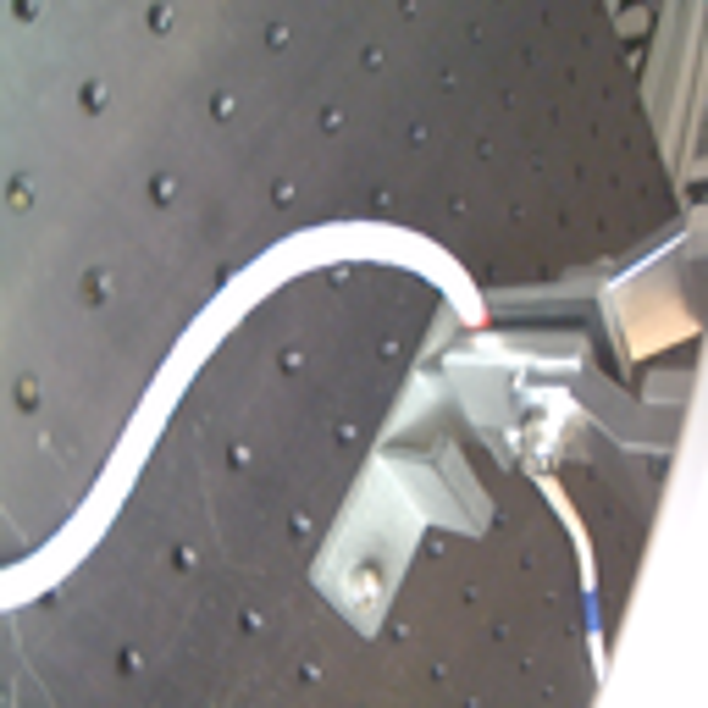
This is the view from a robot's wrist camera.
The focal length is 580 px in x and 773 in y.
Euclidean pixel (52, 201)–pixel (107, 351) (centimetres)	3
range pixel (41, 467) to pixel (168, 517) (centimetres)	3
farther of pixel (107, 351) and pixel (539, 555)	pixel (539, 555)
